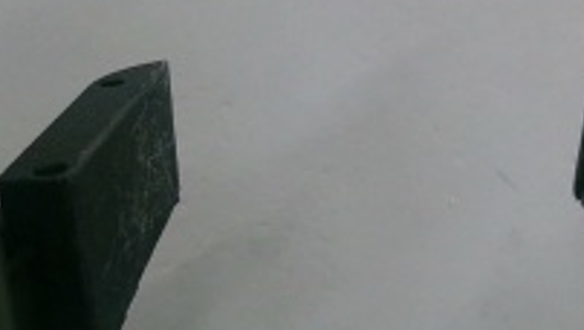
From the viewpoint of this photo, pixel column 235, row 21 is 17.1 cm away.
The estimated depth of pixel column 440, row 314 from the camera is 14.7 cm.
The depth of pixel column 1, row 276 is 6.8 cm.
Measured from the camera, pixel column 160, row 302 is 13.9 cm away.
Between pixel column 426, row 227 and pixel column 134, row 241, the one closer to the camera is pixel column 134, row 241.
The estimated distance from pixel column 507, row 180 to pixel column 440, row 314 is 4.2 cm.
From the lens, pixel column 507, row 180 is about 16.4 cm away.
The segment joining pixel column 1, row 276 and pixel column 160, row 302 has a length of 7.4 cm.
